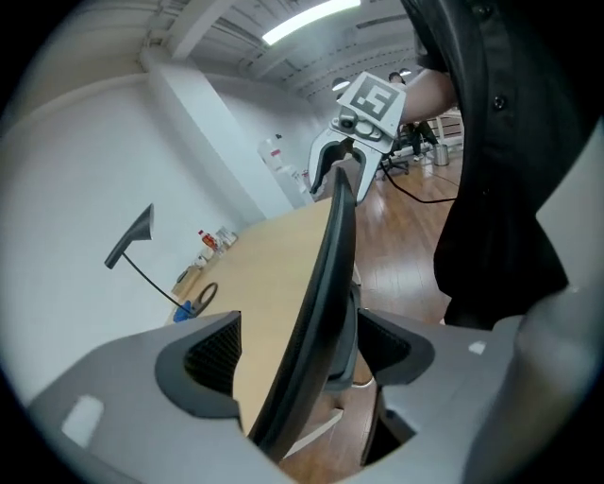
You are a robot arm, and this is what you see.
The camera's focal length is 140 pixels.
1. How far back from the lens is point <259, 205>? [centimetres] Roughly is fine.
134 centimetres
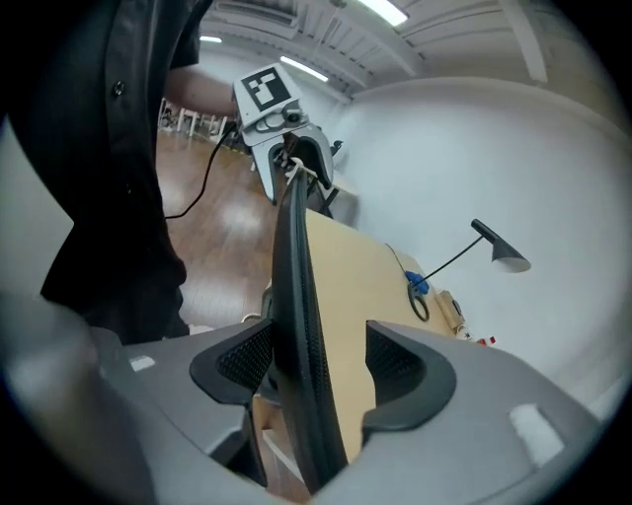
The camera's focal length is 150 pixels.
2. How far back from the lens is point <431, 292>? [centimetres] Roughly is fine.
83 centimetres
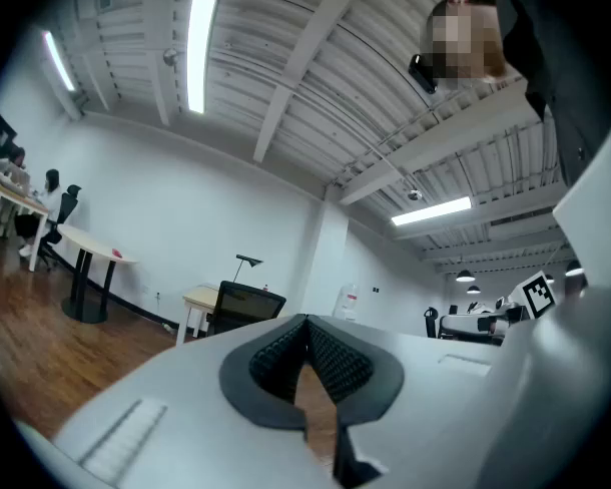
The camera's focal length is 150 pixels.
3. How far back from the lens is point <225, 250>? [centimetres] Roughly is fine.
198 centimetres
